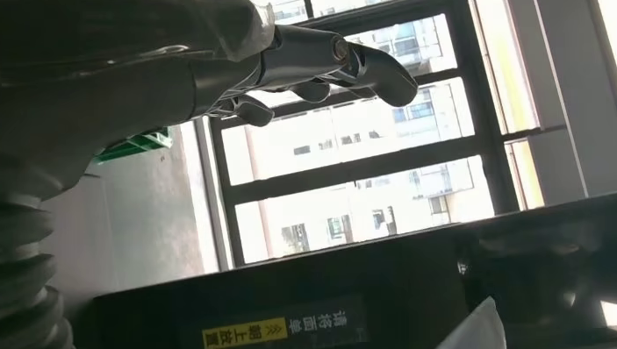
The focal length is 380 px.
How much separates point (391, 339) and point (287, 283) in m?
0.110

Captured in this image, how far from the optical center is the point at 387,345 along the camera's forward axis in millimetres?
337

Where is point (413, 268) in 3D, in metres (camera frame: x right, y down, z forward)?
(0.098, 0.088, 0.345)

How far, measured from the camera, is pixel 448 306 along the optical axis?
0.335m

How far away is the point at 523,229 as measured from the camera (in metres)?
0.336

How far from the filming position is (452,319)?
33.3cm

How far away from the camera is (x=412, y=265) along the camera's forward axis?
1.133 ft

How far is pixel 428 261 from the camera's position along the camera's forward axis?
1.127ft

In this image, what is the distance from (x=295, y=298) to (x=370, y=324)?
0.245ft

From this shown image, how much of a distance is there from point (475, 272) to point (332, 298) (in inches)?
5.27

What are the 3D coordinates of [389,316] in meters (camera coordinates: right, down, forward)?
(0.075, 0.131, 0.341)

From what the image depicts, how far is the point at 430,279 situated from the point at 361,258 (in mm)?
66

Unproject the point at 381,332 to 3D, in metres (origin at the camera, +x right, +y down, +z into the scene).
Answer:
(0.067, 0.146, 0.340)

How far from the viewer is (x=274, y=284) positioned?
14.32 inches

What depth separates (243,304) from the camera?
0.366 meters

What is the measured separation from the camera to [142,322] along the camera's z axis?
0.383 meters
